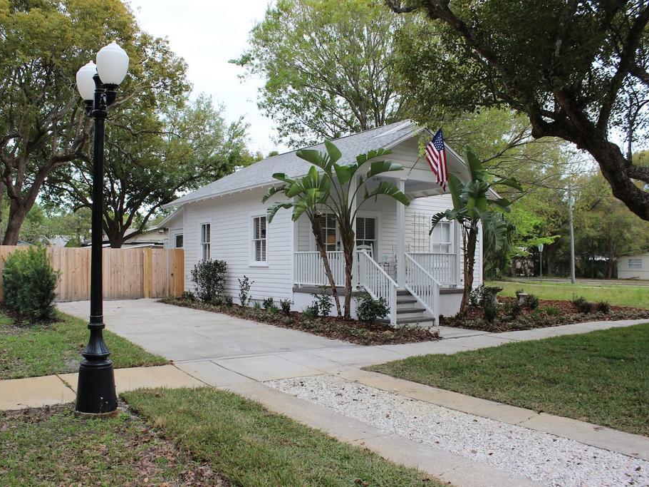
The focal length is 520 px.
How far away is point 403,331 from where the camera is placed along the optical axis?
10573 mm

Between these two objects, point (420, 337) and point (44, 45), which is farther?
point (44, 45)

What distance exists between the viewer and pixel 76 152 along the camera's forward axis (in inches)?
772

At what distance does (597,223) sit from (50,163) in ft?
139

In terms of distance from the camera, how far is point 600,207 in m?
45.0

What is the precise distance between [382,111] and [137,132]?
12.0m

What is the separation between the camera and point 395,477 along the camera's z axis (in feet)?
12.2

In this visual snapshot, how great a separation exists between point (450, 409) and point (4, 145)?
18.6m

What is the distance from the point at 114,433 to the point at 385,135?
11.0 m

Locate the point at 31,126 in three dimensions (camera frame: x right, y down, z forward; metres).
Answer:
(-10.57, -4.22, 18.60)

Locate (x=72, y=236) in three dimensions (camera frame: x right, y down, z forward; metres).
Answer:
(-28.21, -0.80, 57.73)

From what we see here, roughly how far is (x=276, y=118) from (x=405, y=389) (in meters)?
24.1

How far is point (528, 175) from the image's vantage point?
22618mm

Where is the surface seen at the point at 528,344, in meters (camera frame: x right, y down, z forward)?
(3.67, 1.82, 9.44)

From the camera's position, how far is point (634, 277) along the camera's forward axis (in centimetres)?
4833

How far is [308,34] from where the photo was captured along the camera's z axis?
25.0 m

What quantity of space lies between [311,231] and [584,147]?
7.40m

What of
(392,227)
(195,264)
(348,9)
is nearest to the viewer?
(392,227)

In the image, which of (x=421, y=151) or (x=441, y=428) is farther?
(x=421, y=151)

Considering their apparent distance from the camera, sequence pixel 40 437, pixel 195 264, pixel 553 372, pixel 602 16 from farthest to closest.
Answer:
pixel 195 264 → pixel 602 16 → pixel 553 372 → pixel 40 437

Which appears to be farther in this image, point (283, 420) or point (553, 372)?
point (553, 372)

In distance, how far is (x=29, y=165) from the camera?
24.1 metres

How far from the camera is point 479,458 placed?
423cm
